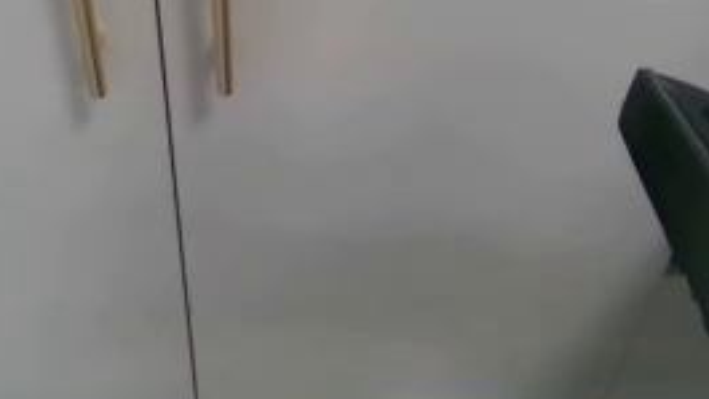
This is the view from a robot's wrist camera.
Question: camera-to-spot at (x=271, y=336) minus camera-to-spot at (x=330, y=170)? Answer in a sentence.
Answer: The spot at (x=271, y=336) is farther from the camera than the spot at (x=330, y=170) by 14.6cm.

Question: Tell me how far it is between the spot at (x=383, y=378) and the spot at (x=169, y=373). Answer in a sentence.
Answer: As the crow flies, the spot at (x=383, y=378) to the spot at (x=169, y=373) is 21.2cm.

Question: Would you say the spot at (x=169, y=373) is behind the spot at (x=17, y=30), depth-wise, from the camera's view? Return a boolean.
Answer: True

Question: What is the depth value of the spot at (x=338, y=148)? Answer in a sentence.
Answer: The range from the camera to the spot at (x=338, y=148) is 65.1cm.

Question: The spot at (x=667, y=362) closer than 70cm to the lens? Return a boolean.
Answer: False

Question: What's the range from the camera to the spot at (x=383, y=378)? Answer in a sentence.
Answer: Seen from the camera, the spot at (x=383, y=378) lies at a depth of 88.8cm.

